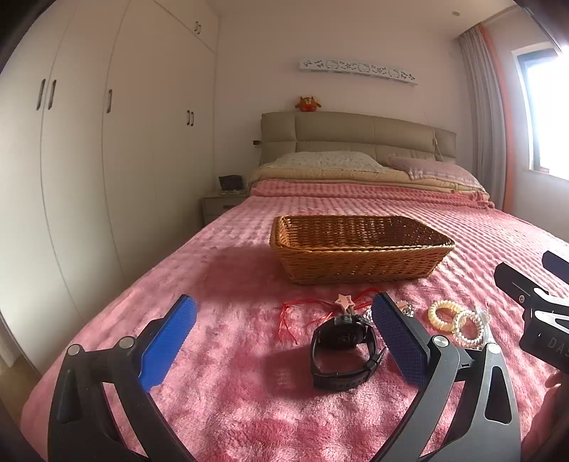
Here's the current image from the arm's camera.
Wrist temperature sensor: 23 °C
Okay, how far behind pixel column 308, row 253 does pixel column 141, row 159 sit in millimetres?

735 mm

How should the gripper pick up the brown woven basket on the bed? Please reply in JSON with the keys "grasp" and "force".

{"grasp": "pinch one side of the rim", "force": "gentle, so the weave isn't crushed"}

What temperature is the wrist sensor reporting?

The wrist sensor is reporting 23 °C.

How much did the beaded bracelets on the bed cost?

Can't tell from the photo.

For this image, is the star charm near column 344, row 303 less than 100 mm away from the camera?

no

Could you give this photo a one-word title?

Bedroom

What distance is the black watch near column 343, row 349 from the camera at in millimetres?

185 mm

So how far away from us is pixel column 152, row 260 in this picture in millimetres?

1142 mm

